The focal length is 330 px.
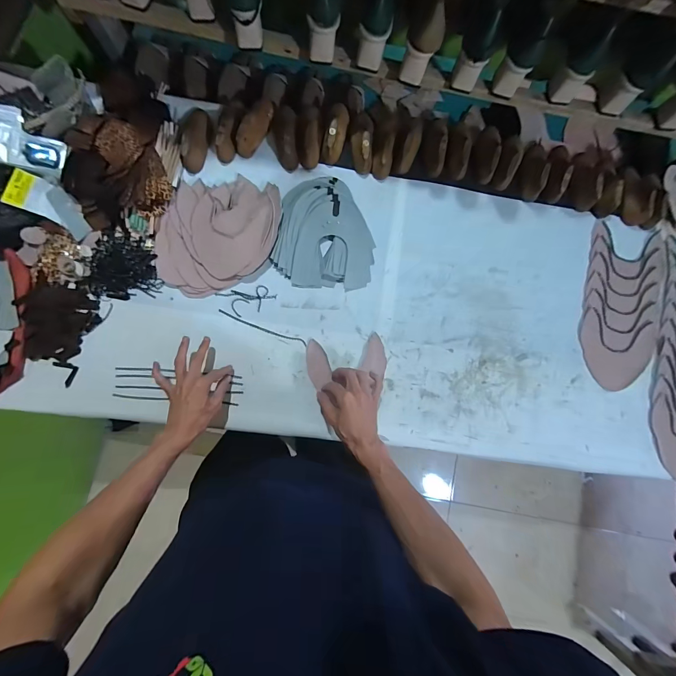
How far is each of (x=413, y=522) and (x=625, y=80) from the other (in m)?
0.886

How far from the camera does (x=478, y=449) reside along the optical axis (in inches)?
26.21

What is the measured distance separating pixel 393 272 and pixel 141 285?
0.515 m

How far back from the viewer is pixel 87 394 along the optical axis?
0.622 meters

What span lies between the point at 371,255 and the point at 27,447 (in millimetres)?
913

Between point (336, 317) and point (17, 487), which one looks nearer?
point (336, 317)

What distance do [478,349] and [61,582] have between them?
709 millimetres

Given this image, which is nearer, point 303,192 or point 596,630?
point 303,192

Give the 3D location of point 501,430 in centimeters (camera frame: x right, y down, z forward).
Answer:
(34.0, 19.2, 68.0)

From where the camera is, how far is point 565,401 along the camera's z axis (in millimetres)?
699

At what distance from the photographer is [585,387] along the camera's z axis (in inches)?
27.65

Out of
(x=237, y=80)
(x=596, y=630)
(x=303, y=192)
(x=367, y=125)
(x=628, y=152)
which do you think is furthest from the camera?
(x=596, y=630)

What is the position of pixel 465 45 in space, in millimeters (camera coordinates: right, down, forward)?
(232, -534, 598)

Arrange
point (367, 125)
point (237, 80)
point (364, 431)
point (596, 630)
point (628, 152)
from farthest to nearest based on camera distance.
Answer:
1. point (596, 630)
2. point (628, 152)
3. point (237, 80)
4. point (367, 125)
5. point (364, 431)

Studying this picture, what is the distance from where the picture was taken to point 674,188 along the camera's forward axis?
75.4cm

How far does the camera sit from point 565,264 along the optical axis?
2.387ft

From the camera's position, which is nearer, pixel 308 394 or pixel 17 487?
pixel 308 394

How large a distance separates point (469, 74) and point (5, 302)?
968mm

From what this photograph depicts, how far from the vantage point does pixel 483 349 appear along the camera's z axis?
69.8cm

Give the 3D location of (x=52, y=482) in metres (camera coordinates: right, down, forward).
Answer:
(-0.709, 0.358, 0.815)

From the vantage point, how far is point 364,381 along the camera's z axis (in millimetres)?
601

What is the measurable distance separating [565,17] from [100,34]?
39.15 inches

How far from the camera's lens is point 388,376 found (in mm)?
678
